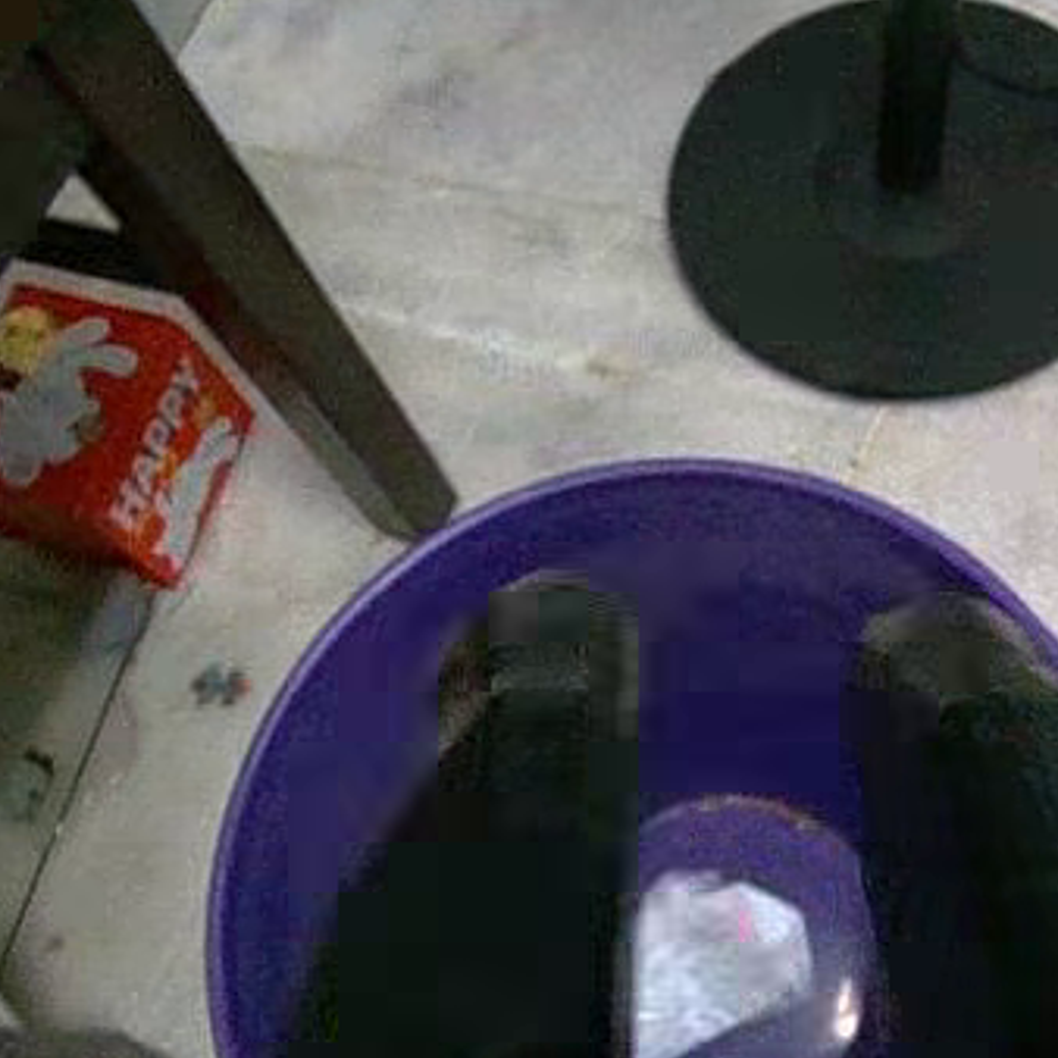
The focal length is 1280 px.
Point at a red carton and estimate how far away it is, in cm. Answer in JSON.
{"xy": [92, 433], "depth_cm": 68.3}
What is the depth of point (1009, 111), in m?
0.76
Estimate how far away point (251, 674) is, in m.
0.74
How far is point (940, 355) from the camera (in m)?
0.72
